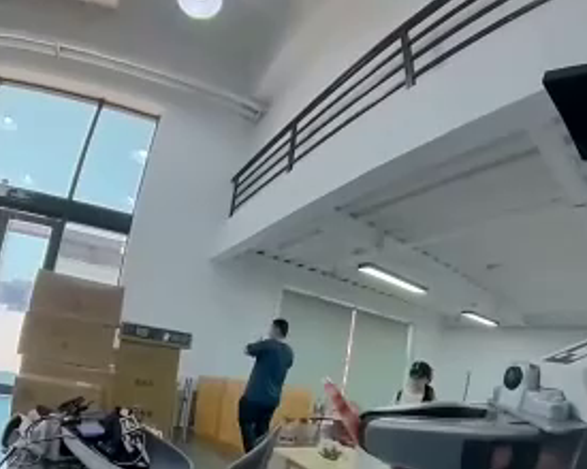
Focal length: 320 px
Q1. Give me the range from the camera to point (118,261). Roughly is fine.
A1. 394cm

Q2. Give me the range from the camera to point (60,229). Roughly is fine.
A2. 364cm

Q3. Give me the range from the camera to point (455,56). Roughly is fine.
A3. 187cm

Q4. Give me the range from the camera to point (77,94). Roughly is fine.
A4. 418cm

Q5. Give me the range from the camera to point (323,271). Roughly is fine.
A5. 524cm

